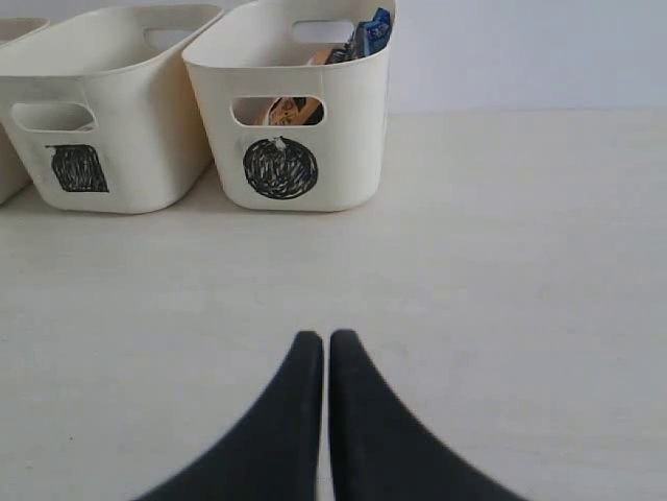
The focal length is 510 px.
Could you estimate how far the spot at pixel [231, 294] is from the camera? Report lengths in cm. Return JSON.

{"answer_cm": 40.2}

Distance of the spot at pixel [124, 248] from camera < 34 centimetres? Return JSON.

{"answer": false}

Camera-to-spot at pixel [157, 462] range? Report lengths in cm. Return JSON.

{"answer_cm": 29.2}

Would you say the spot at pixel [216, 154] or the spot at pixel [532, 384] is farther from the camera? Return JSON.

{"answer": "spot at pixel [216, 154]"}

Work out how much farther the spot at pixel [434, 326] lies from the camera than the spot at pixel [640, 401] does. Report lengths in cm. Return JSON.

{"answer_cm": 5.9}

Between the spot at pixel [157, 462] and the spot at pixel [231, 294], how far is it? Report lengths in cm. Return JSON.

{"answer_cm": 13.7}

